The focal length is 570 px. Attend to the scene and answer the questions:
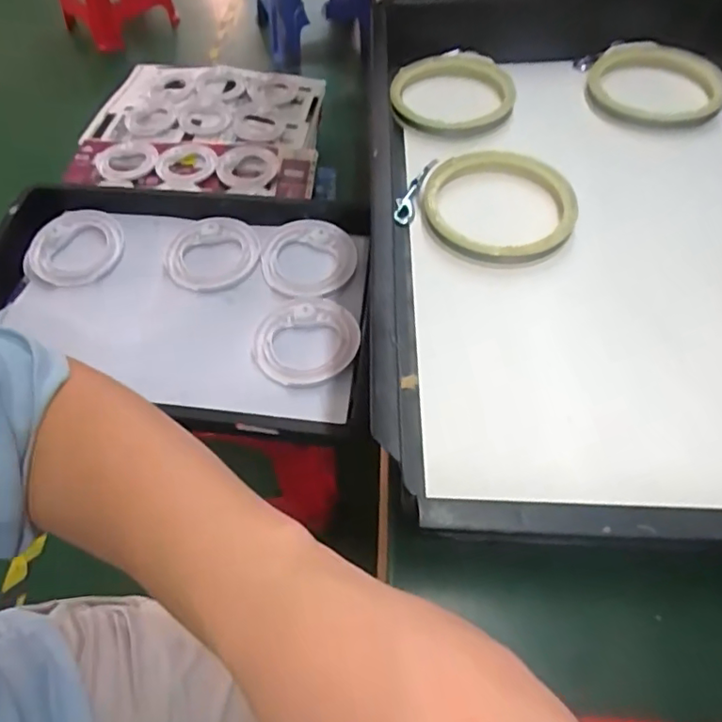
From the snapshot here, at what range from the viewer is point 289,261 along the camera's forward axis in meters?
0.801

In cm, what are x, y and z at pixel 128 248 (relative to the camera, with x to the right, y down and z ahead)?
(-34.1, -16.6, 80.1)

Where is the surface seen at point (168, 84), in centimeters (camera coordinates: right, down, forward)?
(-50.8, -73.4, 142.6)

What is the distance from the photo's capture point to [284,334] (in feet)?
2.432

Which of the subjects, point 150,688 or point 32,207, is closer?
point 150,688

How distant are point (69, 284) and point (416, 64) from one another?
0.549m

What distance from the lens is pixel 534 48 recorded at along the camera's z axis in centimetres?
61.8

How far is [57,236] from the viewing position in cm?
80.2

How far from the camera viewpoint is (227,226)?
2.715 ft

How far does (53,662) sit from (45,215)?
649 mm

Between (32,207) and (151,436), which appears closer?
(151,436)

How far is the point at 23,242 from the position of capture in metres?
0.831

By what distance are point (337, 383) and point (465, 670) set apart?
50.3cm

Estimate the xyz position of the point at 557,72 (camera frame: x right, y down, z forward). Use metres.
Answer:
(0.236, -0.350, 0.686)

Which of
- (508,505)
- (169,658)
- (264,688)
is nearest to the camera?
(264,688)

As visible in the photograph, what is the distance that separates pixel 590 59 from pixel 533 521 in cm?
53.2

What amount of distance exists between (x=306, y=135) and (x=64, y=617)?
1.277 meters

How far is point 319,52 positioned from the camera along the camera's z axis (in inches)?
76.69

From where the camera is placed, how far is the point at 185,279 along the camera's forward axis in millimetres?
786

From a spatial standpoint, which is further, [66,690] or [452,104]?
[452,104]

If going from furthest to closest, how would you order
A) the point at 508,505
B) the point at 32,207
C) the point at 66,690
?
the point at 32,207 > the point at 66,690 > the point at 508,505

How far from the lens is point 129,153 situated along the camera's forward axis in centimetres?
122.2

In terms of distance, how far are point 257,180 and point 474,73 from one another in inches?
28.72
